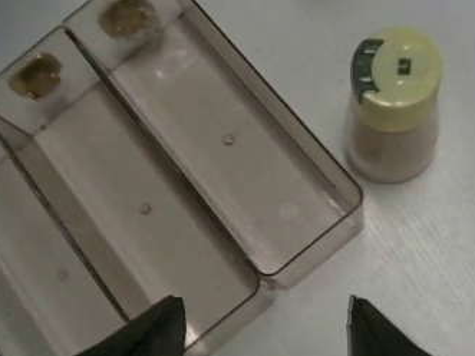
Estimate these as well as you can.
how far left or right do the fingers have to go to be in line with the jar at (396,66)
Measure in cm.
Answer: 6.0 centimeters to the right
How far in front of the tool tip does the jar at (396,66) sit along the gripper's pointing direction, ignoring sideways offset (cm)?
Answer: 17.5 centimeters
